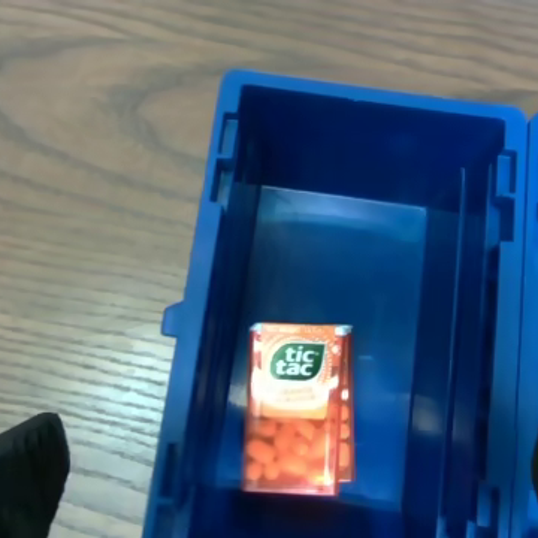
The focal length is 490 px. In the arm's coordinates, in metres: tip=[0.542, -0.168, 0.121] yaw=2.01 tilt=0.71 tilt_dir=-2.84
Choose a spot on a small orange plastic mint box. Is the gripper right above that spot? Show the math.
Small orange plastic mint box: pixel (298, 351)
Going straight down, the gripper lands at: (280, 421)
Gap right in the picture ≈ 0.006 m
Gap up in the picture ≈ 0.024 m
Picture right, in the arm's axes = (cos(yaw), sin(yaw)) = (cos(2.01), sin(2.01)) = (-0.425, 0.905)
Picture up, in the arm's axes = (-sin(yaw), cos(yaw)) = (-0.905, -0.425)
Move = gap right × picture right + gap up × picture up = 0.006 × (-0.425, 0.905) + 0.024 × (-0.905, -0.425) = (-0.024, -0.005) m
New position = tip + move = (0.542, -0.168) + (-0.024, -0.005) = (0.518, -0.173) m
Length of the move = √((-0.024)² + (-0.005)²) = 0.025 m
Lined up (within 0.02 m)? 0.025 ≥ 0.02, so no
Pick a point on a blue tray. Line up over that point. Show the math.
Blue tray: pixel (507, 299)
Going straight down, the gripper lands at: (280, 421)
Gap right in the picture ≈ 0.063 m
Gap up in the picture ≈ 0.038 m
Picture right, in the arm's axes = (cos(yaw), sin(yaw)) = (cos(2.01), sin(2.01)) = (-0.425, 0.905)
Picture up, in the arm's axes = (-sin(yaw), cos(yaw)) = (-0.905, -0.425)
Move = gap right × picture right + gap up × picture up = 0.063 × (-0.425, 0.905) + 0.038 × (-0.905, -0.425) = (-0.061, 0.041) m
New position = tip + move = (0.542, -0.168) + (-0.061, 0.041) = (0.481, -0.127) m
Length of the move = √((-0.061)² + 0.041²) = 0.073 m
Lined up to begin with (within 0.02 m)? 0.073 ≥ 0.02, so no
